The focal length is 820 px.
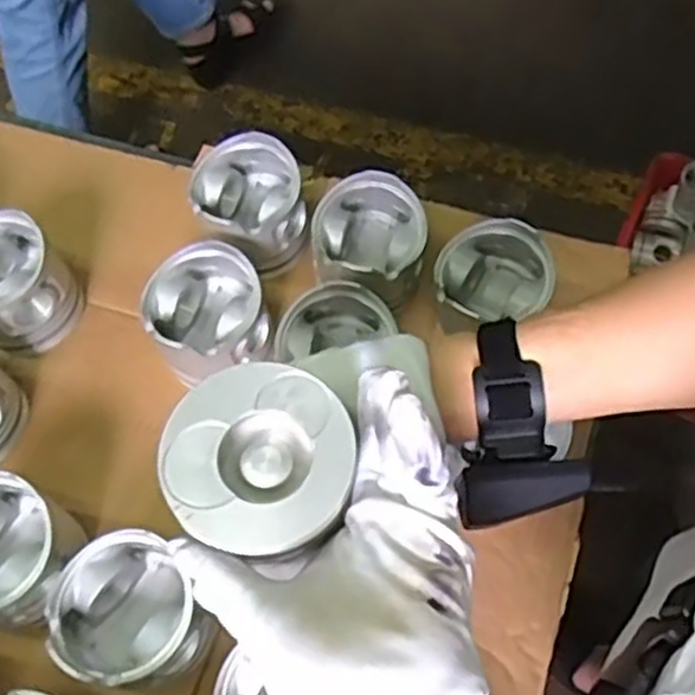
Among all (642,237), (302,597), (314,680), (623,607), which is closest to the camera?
(314,680)

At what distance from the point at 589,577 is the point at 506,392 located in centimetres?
80.3

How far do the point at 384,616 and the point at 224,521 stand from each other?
0.091 meters

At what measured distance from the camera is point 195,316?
67.7cm

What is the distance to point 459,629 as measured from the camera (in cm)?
32.5

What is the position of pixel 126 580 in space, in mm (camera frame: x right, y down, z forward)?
(-153, 161, 584)

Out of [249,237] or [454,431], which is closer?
[454,431]

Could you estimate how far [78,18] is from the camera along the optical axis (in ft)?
4.155

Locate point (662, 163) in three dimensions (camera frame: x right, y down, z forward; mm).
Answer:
(546, -318, 1384)

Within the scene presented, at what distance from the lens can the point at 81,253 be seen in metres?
0.760

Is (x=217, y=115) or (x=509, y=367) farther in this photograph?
(x=217, y=115)

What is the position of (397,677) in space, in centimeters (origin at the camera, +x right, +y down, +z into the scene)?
(1.8, 12.1, 30.6)

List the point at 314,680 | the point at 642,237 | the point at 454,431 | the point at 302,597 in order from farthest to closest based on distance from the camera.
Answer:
the point at 642,237 > the point at 454,431 > the point at 302,597 > the point at 314,680

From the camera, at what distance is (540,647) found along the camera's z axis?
1.943 feet

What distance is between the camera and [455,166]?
1.599m

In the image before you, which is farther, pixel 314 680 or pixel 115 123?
pixel 115 123

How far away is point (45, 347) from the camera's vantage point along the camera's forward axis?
719 millimetres

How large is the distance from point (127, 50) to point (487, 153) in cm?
81.5

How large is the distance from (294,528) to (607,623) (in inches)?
34.67

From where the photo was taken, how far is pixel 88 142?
842mm

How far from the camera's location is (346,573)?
361 millimetres

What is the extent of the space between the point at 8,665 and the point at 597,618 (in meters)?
0.793

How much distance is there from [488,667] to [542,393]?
0.262 metres
